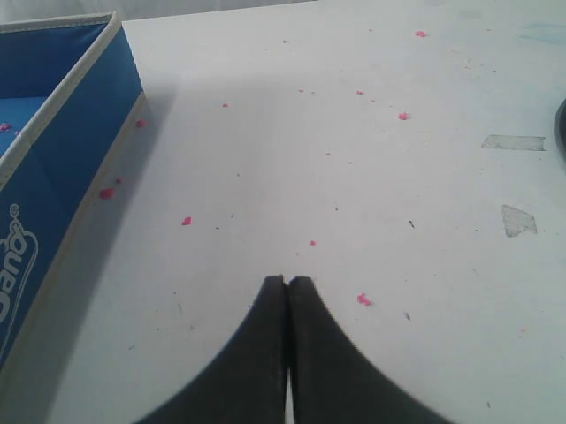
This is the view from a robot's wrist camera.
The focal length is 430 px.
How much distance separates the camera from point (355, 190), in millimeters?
around 349 millimeters
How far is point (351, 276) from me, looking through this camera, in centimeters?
around 28.9 centimeters
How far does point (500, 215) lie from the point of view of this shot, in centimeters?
around 32.0 centimeters
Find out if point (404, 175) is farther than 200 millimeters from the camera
yep
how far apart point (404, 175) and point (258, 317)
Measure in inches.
around 11.4 inches
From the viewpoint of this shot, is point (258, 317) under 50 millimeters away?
nope
